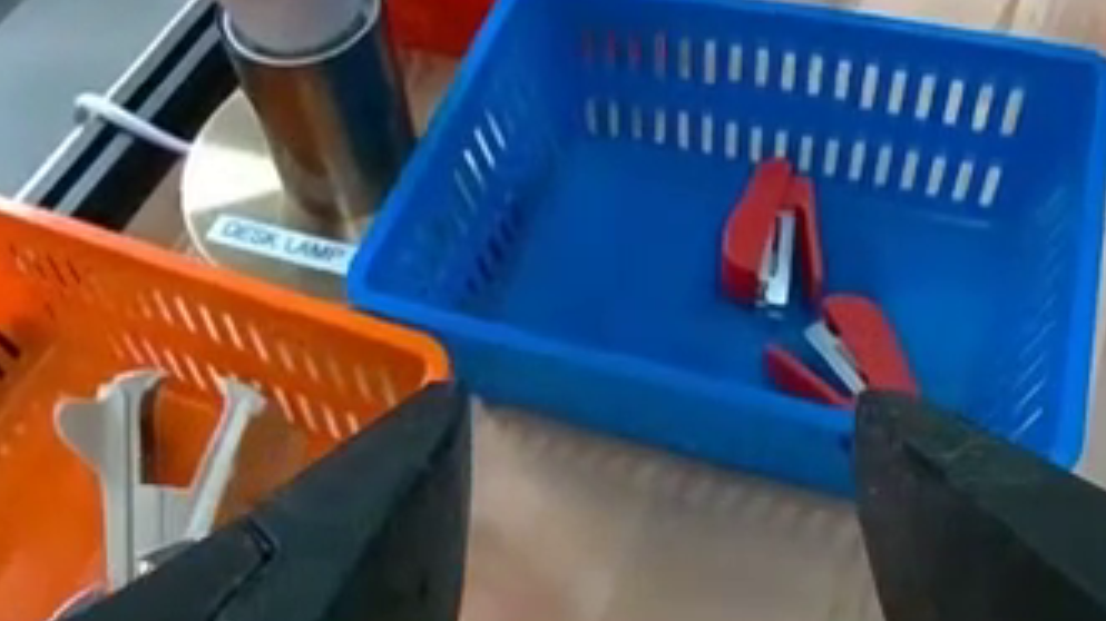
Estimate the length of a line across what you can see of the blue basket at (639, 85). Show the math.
Physical size ≈ 15.2 cm
Opposite edges: (403, 183), (1096, 292)
Size in pixels = √((1096 - 403)² + (292 - 183)²) = 702 px
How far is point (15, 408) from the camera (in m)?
0.293
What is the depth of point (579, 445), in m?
0.273
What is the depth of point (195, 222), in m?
0.300
